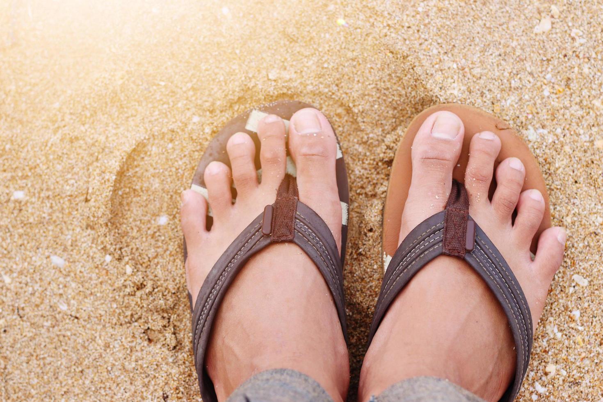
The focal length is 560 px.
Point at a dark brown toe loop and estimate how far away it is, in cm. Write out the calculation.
Pixel: (456, 221)
Opposite edges: (454, 256), (458, 182)
Apparent size = √((458 − 454)² + (256 − 182)²) = 74 px
True size ≈ 4.6 cm
Distance from the camera = focal length × true size / apparent size = 560 × 4.6 / 74 = 34.8 cm
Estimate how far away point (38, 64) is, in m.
0.368
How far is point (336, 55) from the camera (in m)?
0.369
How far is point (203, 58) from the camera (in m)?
0.369
